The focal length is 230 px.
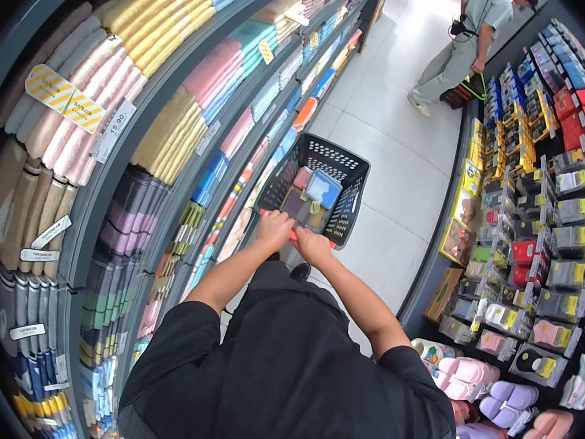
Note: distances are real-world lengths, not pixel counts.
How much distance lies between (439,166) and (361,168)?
132.1 centimetres

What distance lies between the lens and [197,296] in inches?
13.99

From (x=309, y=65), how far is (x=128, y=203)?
103.1cm

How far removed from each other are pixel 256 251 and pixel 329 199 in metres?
0.99

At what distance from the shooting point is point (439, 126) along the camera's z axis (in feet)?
6.13

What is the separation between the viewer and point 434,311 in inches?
50.51

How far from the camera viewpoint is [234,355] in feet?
0.74

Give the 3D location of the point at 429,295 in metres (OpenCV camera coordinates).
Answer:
(1.056, 0.586, 1.432)

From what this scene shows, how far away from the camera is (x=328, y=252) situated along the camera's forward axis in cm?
56.6

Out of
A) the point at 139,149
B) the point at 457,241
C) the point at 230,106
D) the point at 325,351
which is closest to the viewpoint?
the point at 325,351

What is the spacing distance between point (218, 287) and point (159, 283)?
452 mm

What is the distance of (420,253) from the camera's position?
63.49 inches

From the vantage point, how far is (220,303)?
38.4 cm

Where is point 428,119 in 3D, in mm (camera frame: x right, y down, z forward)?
(1382, -1037, 1834)

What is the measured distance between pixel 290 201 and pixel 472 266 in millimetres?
1352

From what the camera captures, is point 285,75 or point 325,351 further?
point 285,75

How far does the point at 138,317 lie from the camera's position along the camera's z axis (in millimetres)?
520

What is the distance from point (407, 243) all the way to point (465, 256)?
57.5 cm

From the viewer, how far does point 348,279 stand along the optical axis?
48.3 centimetres

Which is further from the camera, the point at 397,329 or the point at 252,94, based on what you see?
the point at 252,94

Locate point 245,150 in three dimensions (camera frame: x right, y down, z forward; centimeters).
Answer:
(-18.2, -26.6, 83.2)

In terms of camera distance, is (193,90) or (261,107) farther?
(261,107)

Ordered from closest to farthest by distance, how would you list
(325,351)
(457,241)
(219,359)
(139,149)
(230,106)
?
(219,359), (325,351), (139,149), (230,106), (457,241)
